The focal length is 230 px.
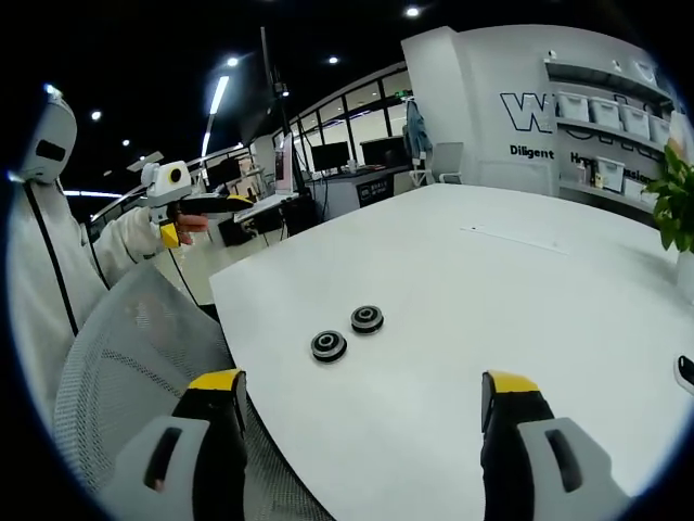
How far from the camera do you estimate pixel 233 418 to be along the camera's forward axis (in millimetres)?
88

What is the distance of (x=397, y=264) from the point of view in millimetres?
441

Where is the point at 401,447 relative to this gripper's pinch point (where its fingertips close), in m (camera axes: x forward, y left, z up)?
(0.026, -0.034, -0.096)

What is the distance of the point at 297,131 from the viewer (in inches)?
197.16

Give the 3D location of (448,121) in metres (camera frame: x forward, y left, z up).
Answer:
(2.026, -1.001, 1.600)

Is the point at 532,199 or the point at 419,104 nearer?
the point at 532,199

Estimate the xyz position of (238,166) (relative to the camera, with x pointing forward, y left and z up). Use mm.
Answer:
(3245, 2019, 1680)

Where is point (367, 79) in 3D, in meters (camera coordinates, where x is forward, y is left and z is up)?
(2.997, -0.163, 3.205)

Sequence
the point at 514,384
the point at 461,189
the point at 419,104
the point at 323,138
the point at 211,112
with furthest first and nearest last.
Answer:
the point at 323,138 > the point at 211,112 > the point at 419,104 > the point at 461,189 > the point at 514,384

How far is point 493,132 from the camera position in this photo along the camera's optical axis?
1861 mm

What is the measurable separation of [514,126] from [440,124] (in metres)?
0.85

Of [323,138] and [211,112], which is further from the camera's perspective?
[323,138]

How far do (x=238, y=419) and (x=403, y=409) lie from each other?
15.4cm

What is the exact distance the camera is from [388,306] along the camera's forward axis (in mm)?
334

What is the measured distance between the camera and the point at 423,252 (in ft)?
1.53

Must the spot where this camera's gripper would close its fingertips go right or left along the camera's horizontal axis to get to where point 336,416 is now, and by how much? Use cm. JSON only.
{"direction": "left", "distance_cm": 2.5}

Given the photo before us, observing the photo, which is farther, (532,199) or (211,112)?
(211,112)

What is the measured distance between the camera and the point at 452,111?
1937 millimetres

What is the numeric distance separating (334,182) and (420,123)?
119.2 cm

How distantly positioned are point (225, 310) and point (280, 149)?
0.77 metres

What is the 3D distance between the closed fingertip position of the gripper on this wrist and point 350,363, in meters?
0.14

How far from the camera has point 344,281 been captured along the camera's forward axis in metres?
0.42

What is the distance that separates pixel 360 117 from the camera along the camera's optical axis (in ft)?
12.58

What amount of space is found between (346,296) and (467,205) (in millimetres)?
580

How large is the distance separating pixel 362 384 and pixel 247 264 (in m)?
0.51

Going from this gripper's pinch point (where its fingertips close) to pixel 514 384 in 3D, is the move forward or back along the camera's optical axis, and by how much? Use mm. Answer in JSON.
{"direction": "back", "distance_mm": 23}

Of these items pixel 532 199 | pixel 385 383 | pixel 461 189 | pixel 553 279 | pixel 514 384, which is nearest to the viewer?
pixel 514 384
